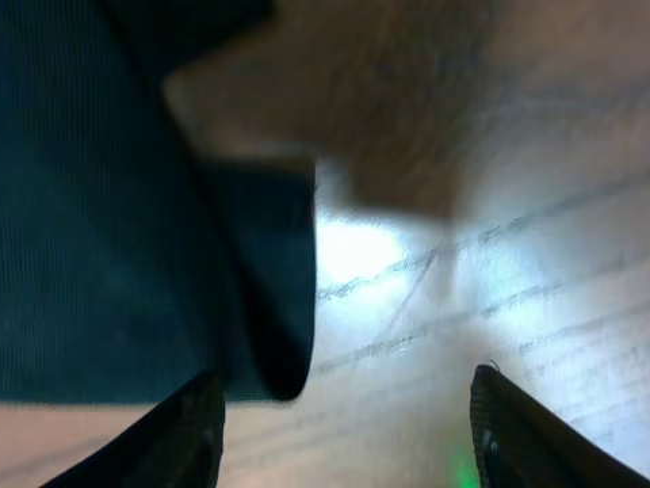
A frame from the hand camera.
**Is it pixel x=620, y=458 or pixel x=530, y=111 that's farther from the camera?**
pixel x=620, y=458

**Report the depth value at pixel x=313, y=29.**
0.081m

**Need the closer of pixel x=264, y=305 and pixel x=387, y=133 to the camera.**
pixel x=387, y=133

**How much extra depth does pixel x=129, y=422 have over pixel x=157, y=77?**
0.058m

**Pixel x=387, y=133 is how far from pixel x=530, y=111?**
0.028m

